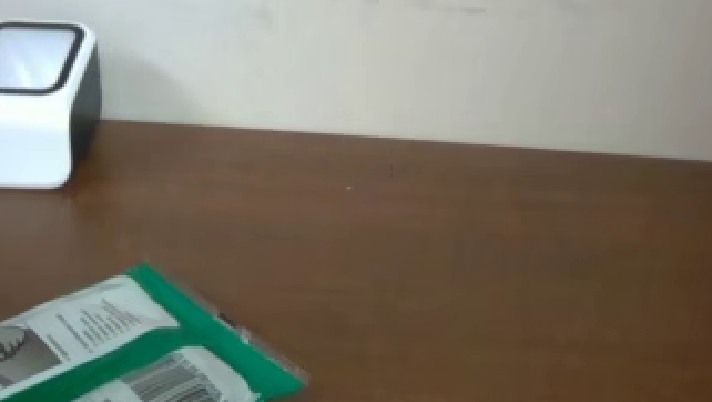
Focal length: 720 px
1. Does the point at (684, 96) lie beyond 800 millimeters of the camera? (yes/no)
no
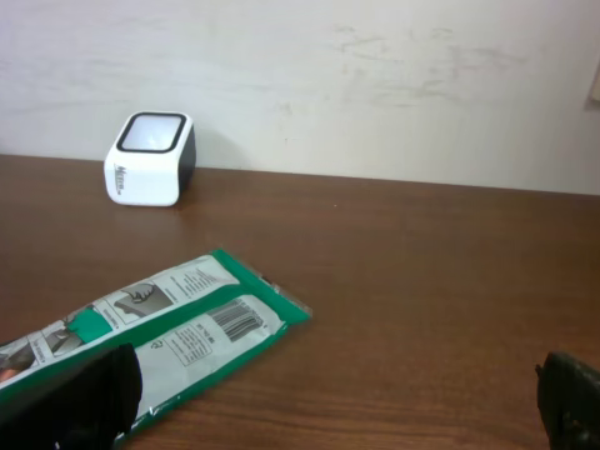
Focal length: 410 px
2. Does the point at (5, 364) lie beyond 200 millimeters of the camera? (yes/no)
yes
